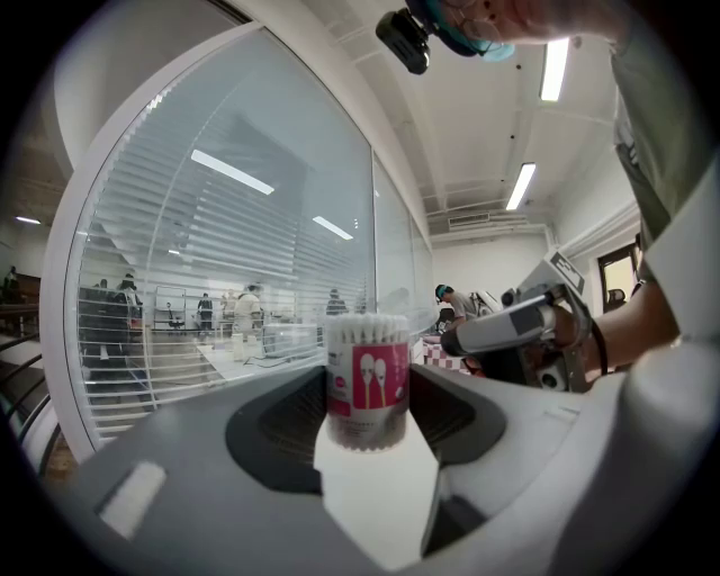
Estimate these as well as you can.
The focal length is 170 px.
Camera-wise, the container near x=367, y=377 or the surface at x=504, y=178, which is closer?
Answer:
container near x=367, y=377
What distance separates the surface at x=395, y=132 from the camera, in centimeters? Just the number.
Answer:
177.0
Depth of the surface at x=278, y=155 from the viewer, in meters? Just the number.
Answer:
0.419
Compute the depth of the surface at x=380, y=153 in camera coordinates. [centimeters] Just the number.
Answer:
116.5
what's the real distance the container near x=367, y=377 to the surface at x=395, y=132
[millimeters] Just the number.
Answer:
2713
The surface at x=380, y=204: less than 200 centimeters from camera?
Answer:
yes
